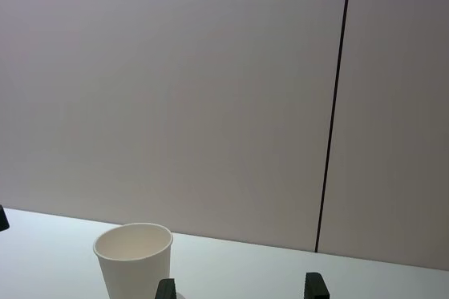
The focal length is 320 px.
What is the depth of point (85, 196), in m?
0.64
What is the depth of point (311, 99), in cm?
47.0
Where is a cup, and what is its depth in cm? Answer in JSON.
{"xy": [131, 252], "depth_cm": 40.4}
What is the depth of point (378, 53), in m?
0.43
